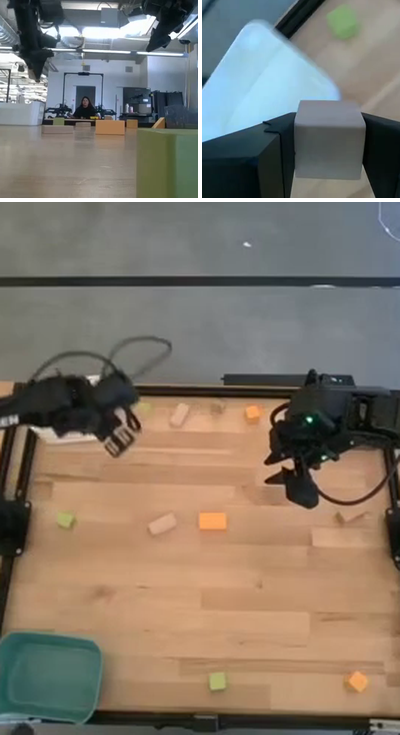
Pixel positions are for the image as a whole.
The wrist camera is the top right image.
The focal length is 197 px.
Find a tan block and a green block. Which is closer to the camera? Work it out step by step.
Tan block: at (329, 138), depth ≈ 9.2 cm
Green block: at (342, 22), depth ≈ 24.3 cm
Comparison: 9.2 < 24.3
Answer: tan block
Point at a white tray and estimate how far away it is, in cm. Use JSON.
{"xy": [259, 84], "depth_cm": 31.4}
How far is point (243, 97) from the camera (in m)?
0.318
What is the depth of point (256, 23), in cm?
22.5
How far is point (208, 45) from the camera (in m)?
1.481
